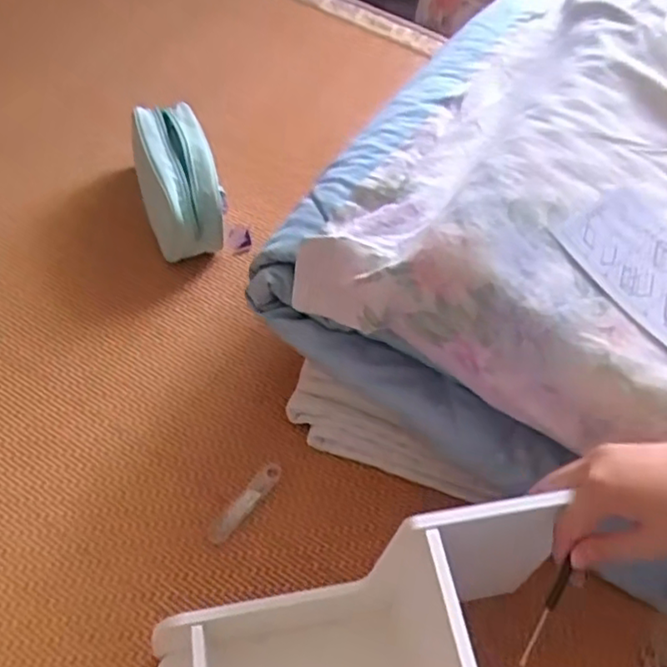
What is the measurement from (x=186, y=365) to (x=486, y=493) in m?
0.316

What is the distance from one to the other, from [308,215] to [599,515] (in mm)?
333

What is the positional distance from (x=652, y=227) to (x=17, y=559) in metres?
0.577

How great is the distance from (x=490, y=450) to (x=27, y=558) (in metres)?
0.395

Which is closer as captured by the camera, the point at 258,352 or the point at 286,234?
the point at 286,234

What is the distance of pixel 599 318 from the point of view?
1.487ft

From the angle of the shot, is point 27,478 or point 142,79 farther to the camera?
point 142,79

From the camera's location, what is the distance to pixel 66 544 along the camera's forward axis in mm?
557

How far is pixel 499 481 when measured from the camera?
55.1cm

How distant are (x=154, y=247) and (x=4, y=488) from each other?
296mm

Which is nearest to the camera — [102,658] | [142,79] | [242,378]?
[102,658]

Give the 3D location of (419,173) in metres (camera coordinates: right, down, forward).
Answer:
(0.073, -0.136, 0.556)

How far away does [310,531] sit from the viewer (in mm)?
585

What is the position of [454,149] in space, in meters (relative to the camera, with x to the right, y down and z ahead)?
(0.107, -0.162, 0.578)

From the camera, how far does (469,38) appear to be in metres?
0.719

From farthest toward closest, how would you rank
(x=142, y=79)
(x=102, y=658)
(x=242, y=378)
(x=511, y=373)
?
(x=142, y=79) > (x=242, y=378) > (x=102, y=658) > (x=511, y=373)

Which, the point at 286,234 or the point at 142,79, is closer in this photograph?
the point at 286,234

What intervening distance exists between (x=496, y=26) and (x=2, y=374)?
0.638 m

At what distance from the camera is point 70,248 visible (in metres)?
0.736

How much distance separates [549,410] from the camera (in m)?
0.467

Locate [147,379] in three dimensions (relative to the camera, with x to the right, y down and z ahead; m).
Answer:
(-0.184, 0.046, 0.649)

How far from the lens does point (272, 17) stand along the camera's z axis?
104.6 cm

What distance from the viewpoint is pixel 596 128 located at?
531 mm
